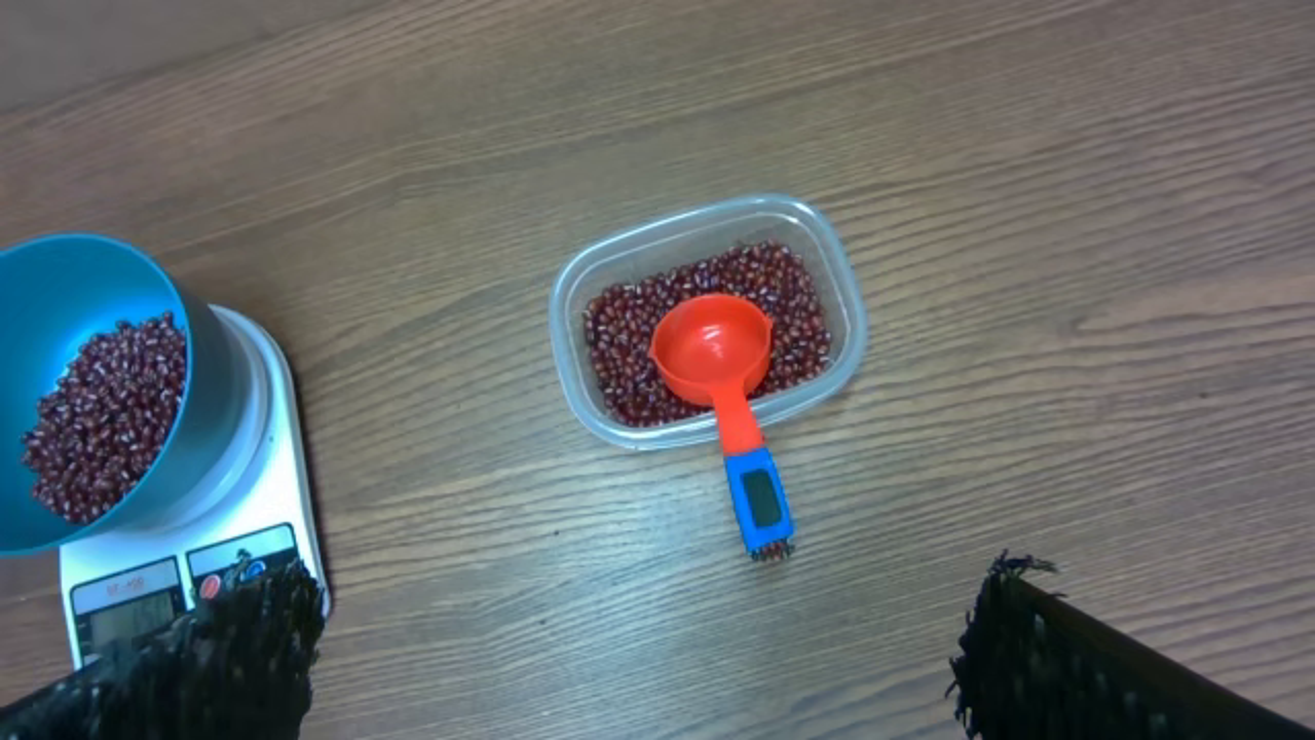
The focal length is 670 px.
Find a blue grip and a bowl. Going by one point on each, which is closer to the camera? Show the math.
Blue grip: pixel (761, 502), depth ≈ 29.6 cm
Bowl: pixel (79, 280), depth ≈ 38.6 cm
Compare the depths: 29.6 < 38.6
Closer to the camera: blue grip
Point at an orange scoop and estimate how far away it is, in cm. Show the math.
Location: (709, 350)
Opposite edges: (660, 370), (763, 377)
Span in pixels = sqrt((763 - 660)^2 + (377 - 370)^2) = 103 px
Real span ≈ 5.8 cm
Distance from the camera = focal length * real span / span in pixels = 670 * 5.8 / 103 = 37.7 cm
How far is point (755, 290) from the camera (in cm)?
38.7
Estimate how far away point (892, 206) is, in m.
0.428
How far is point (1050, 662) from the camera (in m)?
0.079
